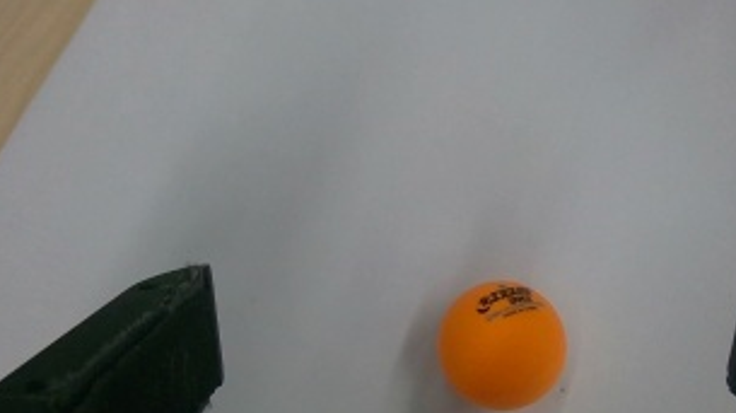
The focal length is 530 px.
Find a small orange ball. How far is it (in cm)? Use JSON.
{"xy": [503, 334], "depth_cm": 15.4}
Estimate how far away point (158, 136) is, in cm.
22.5
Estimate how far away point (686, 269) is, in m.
0.196
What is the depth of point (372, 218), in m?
0.209
